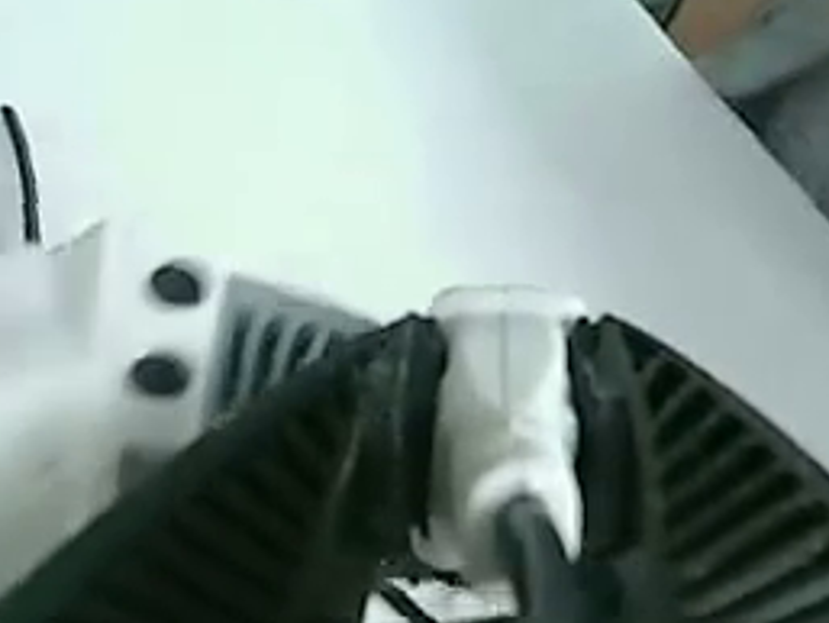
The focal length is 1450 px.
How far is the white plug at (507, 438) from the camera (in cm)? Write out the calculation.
True span ~ 1.2 cm
Edges: (432, 433), (577, 444)
Apparent span = sqrt((577 - 432)**2 + (444 - 433)**2) = 145 px
Depth = focal length * true span / apparent span = 1450 * 1.2 / 145 = 12.0 cm
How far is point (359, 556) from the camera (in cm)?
10.6
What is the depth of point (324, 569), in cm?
10.1
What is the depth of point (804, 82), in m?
0.602
